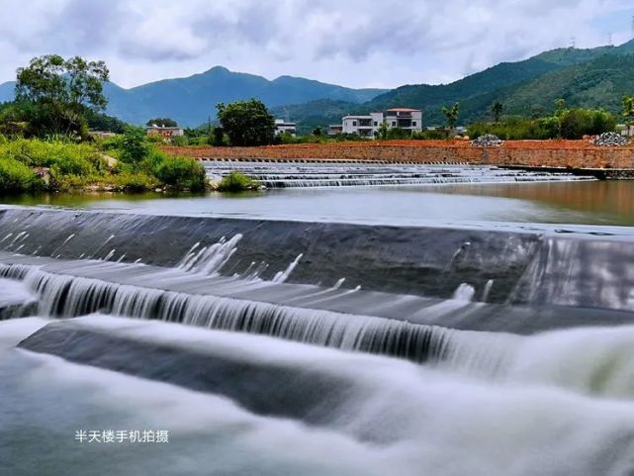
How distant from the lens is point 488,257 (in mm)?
7152

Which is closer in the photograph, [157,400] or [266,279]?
[157,400]

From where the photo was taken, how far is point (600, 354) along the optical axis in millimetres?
5324

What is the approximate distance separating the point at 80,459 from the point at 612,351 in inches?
156

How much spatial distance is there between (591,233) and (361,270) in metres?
2.60

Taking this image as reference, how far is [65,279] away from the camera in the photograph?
856 cm

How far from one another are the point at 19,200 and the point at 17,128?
23.7m

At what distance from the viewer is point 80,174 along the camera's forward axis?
21.9 metres

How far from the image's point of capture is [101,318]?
7695 millimetres

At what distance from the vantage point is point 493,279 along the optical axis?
6.91 meters

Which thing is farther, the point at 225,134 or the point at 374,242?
the point at 225,134

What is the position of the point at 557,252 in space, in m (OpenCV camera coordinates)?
(2.40, 0.15, 6.94)

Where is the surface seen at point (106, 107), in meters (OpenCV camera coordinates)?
(-13.16, -8.16, 43.44)

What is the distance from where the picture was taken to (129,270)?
9.17m

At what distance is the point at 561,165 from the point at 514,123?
30820mm

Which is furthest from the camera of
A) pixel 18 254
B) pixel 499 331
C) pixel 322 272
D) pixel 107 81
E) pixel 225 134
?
pixel 225 134

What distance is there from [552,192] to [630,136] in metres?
25.9

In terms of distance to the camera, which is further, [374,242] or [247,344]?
[374,242]

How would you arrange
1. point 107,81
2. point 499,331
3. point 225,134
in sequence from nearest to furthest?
1. point 499,331
2. point 107,81
3. point 225,134

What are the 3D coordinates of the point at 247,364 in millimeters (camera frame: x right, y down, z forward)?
(-599, 1095, 6016)

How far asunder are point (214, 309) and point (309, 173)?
19009mm

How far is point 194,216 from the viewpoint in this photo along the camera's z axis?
404 inches

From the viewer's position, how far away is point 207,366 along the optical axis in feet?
19.9
